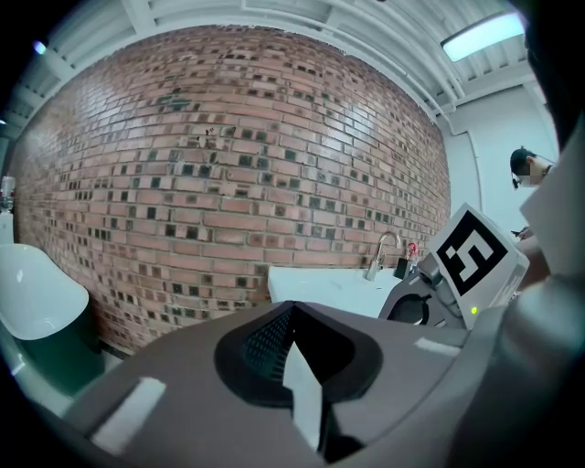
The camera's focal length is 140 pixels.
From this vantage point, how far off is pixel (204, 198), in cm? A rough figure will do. 46 centimetres
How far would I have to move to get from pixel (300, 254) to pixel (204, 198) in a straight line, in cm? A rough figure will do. 45 centimetres
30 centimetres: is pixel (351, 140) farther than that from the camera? yes
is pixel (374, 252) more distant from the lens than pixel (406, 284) yes
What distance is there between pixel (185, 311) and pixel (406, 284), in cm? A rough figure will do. 76 centimetres
